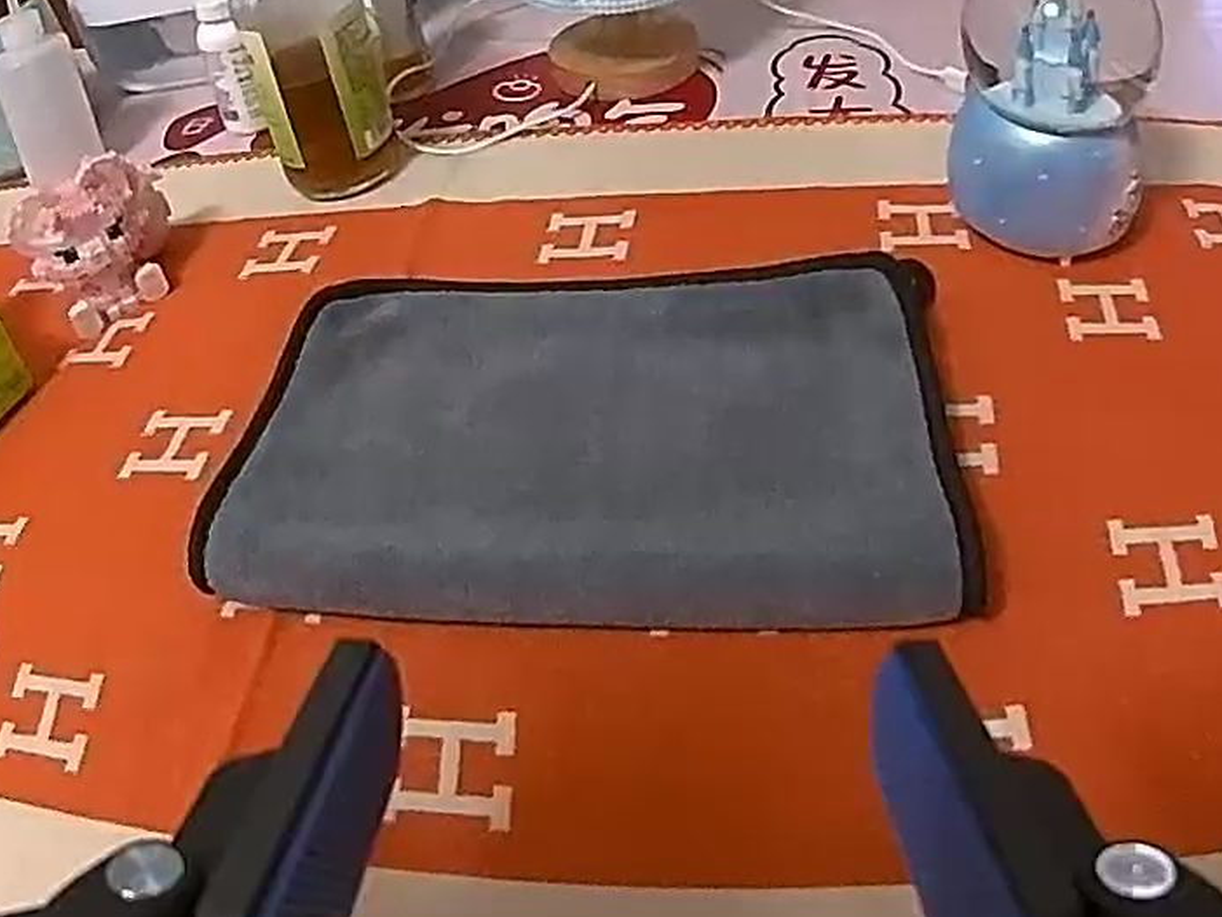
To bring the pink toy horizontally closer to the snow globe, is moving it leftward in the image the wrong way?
yes
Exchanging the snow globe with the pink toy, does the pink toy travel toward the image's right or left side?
right
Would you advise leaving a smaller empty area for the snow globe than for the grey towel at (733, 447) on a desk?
yes
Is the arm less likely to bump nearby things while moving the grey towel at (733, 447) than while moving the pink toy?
no
